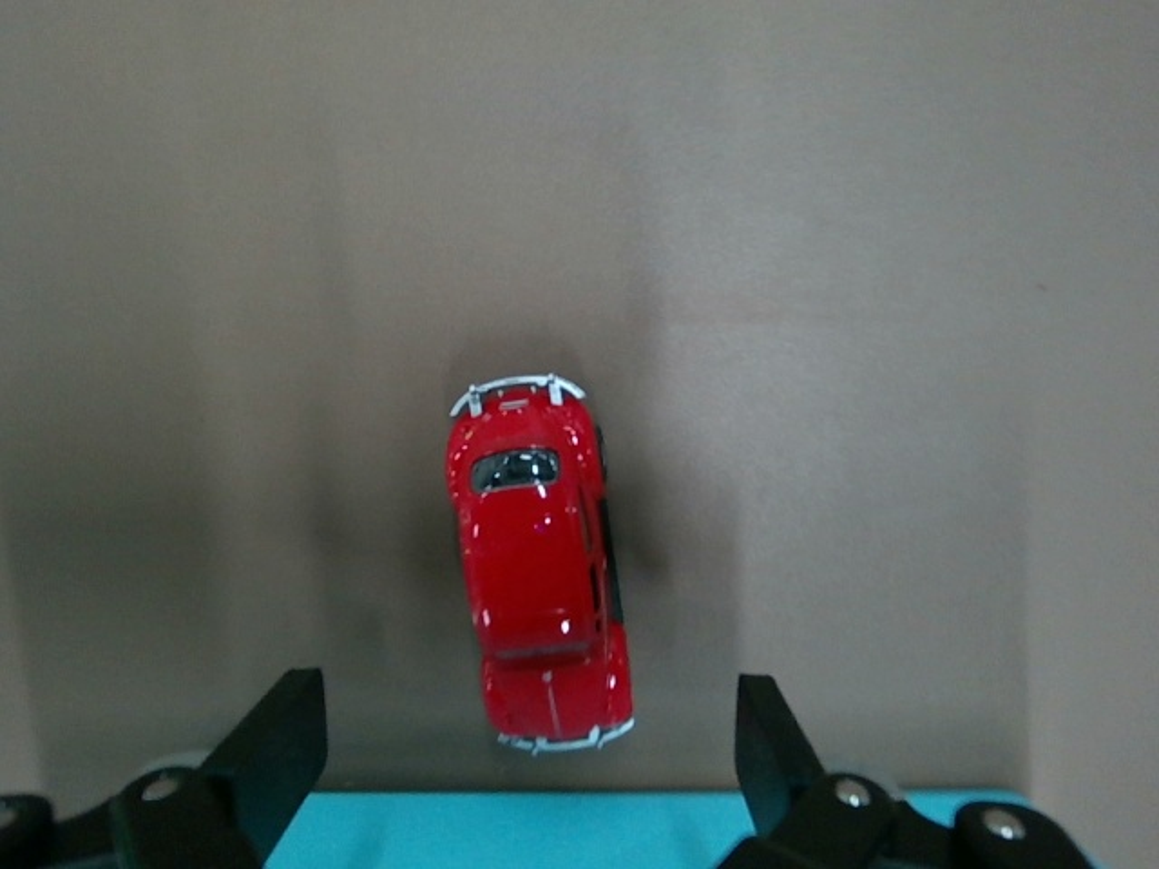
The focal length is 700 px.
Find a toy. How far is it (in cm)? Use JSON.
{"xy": [526, 448], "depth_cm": 19.0}
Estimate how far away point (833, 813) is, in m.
0.100
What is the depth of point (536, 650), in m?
0.191
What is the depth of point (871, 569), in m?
0.220
